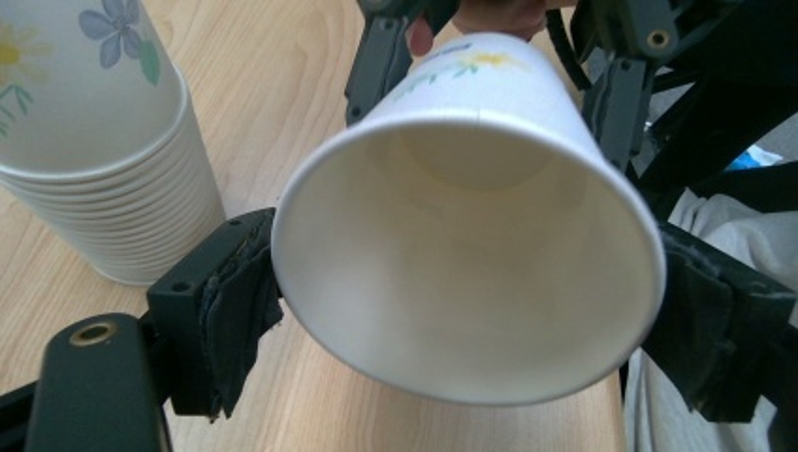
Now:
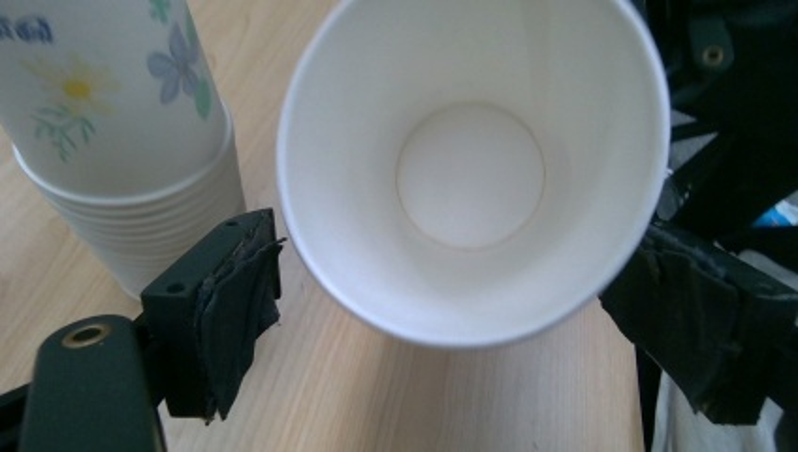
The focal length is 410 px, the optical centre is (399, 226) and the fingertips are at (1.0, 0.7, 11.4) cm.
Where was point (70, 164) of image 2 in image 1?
[11, 138]
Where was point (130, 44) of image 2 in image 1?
[59, 4]
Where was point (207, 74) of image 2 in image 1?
[153, 35]
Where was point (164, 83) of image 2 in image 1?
[103, 45]
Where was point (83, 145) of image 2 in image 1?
[22, 116]
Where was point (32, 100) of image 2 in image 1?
out of view
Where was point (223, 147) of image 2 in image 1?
[179, 114]
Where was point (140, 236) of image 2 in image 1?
[101, 212]
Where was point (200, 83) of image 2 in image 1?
[144, 45]
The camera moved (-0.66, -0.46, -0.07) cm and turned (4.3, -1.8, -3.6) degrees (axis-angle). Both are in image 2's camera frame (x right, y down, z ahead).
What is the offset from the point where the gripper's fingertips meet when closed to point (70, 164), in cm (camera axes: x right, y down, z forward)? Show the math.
Match in image 1: (11, 138)
Lens distortion: small
Without the rotation = (11, 138) rotated by (-4.3, 1.8, 3.6) degrees = (45, 149)
Parallax in x = 45 - 70 = -25 px
Pixels from centre = 45 - 399 = -354 px
Depth = (focal length × move right - pixels from centre × move ahead) / parallax = (410 × (-0.66) - (-354) × (-0.07)) / (-25) = (-270.6 - 24.78) / (-25) = -295.38 / (-25) = 11.8 cm
Right of the camera = (x - centre x) × depth / focal length = (70 - 399) × 11.8 / 410 = -9.5 cm
Down from the camera = (y - centre y) × depth / focal length = (164 - 226) × 11.8 / 410 = -1.8 cm
From the fingertips = (right, down, depth) - fingertips = (-9.5, -1.8, 11.8) - (1.0, 0.7, 11.4) = (-10.5, -2.5, 0.4) cm
Would the fingertips close on that exact spot? no
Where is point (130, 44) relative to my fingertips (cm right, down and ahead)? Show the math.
Match in image 1: (59, 4)
Lens distortion: small
Without the rotation = (59, 4) rotated by (-4.3, 1.8, 3.6) degrees = (105, 28)
Parallax in x = 105 - 130 = -25 px
Pixels from centre = 105 - 399 = -294 px
Depth = (focal length × move right - pixels from centre × move ahead) / parallax = (410 × (-0.66) - (-294) × (-0.07)) / (-25) = (-270.6 - 20.58) / (-25) = -291.18 / (-25) = 11.6 cm
Right of the camera = (x - centre x) × depth / focal length = (130 - 399) × 11.6 / 410 = -7.6 cm
Down from the camera = (y - centre y) × depth / focal length = (44 - 226) × 11.6 / 410 = -5.1 cm
From the fingertips = (right, down, depth) - fingertips = (-7.6, -5.1, 11.6) - (1.0, 0.7, 11.4) = (-8.6, -5.8, 0.2) cm
Would the fingertips close on that exact spot? no
